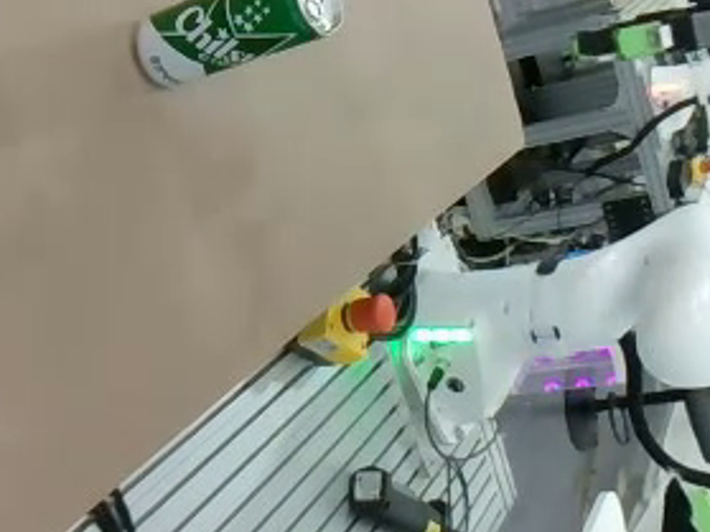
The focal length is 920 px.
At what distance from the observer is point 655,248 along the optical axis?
3.107 feet

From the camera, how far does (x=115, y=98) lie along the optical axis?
1.886ft

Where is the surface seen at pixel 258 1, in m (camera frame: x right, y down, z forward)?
(-0.059, -0.162, 0.543)

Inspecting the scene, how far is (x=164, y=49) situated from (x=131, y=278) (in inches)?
6.08

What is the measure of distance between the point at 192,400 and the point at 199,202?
0.14 m

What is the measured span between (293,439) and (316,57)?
380mm

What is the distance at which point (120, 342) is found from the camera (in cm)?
55.0

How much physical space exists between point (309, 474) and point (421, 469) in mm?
222

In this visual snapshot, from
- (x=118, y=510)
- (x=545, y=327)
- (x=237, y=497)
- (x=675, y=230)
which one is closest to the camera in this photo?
(x=118, y=510)

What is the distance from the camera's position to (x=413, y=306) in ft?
3.62

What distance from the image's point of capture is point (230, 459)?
0.83m

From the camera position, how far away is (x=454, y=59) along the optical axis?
104.2 cm

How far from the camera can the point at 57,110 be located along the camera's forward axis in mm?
529

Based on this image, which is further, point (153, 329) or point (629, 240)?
point (629, 240)

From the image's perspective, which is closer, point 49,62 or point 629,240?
point 49,62

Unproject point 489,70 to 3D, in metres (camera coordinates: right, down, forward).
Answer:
(0.170, -0.250, 1.141)

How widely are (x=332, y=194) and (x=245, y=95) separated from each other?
0.13 m

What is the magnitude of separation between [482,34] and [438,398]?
1.513ft

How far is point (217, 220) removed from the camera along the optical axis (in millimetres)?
645

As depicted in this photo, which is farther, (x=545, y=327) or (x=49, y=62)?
(x=545, y=327)

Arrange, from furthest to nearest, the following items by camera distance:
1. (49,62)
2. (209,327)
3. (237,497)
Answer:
(237,497) > (209,327) > (49,62)

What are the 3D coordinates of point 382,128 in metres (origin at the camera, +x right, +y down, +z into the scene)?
(0.027, -0.132, 0.873)

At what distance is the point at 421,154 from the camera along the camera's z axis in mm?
937
